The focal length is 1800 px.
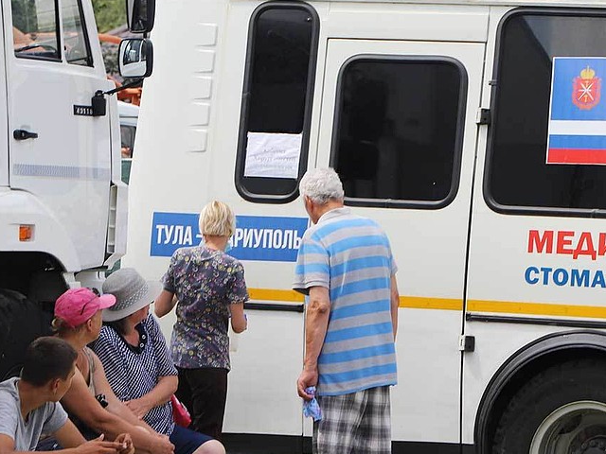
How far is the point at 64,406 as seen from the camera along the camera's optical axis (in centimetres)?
783

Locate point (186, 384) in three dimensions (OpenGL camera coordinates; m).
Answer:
(-0.60, -0.82, -9.33)

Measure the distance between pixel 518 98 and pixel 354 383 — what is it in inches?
74.5

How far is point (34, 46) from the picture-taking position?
8.88 metres

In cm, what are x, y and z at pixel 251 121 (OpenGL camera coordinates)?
(-28, 58, -998)

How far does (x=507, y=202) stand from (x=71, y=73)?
233 cm

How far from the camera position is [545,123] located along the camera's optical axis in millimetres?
9416

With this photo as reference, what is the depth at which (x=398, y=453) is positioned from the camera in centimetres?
953

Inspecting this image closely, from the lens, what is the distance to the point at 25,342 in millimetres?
8410

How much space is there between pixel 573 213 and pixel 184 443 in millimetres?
2319

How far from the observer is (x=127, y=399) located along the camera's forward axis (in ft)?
27.4

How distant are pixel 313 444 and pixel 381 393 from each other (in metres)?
0.42

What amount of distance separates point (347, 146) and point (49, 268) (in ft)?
6.06

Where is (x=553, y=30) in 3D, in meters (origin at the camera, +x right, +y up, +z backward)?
(1.31, 1.03, -9.48)

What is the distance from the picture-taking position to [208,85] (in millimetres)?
10043

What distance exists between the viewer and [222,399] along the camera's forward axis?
9302 mm

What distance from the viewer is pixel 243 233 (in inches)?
391

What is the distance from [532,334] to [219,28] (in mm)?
2470
